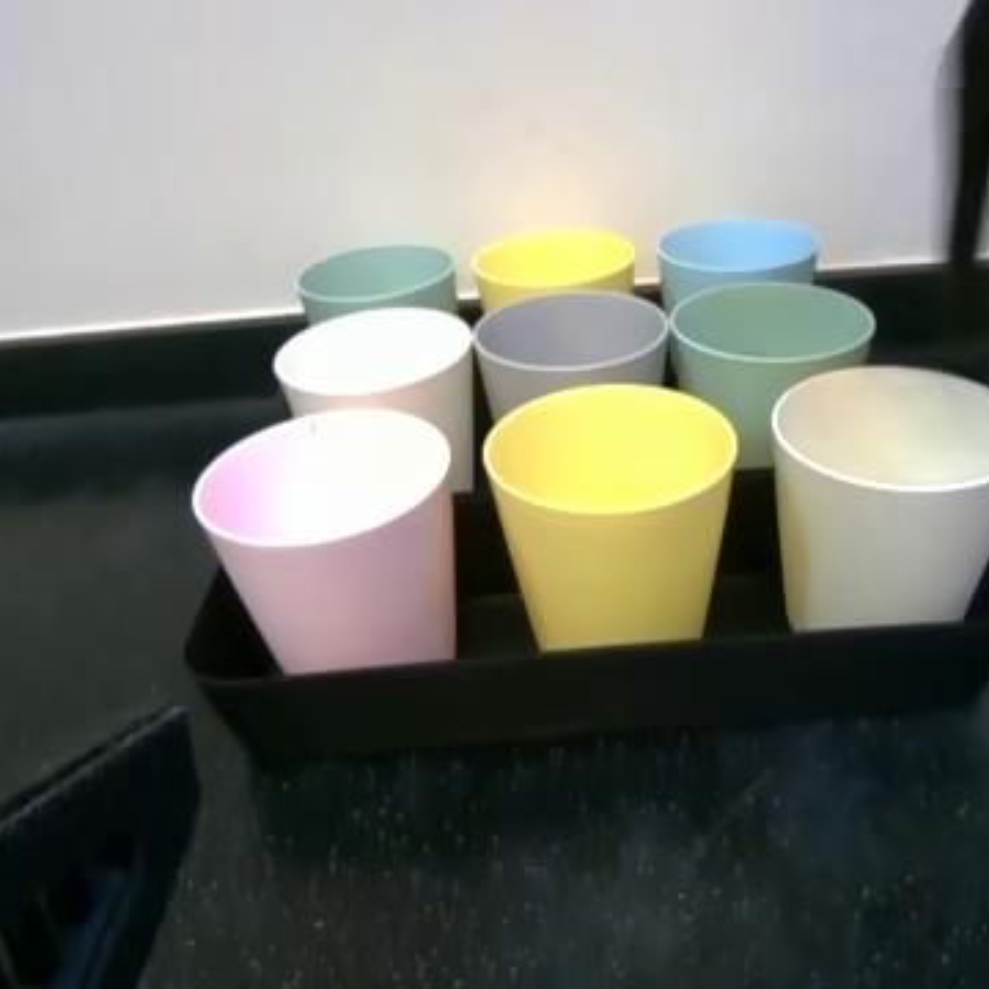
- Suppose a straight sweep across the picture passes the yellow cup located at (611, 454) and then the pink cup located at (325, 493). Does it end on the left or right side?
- Left.
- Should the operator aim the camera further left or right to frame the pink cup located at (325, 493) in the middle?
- Left.
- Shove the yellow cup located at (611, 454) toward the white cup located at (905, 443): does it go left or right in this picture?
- Right.
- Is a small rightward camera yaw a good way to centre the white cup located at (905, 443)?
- Yes.
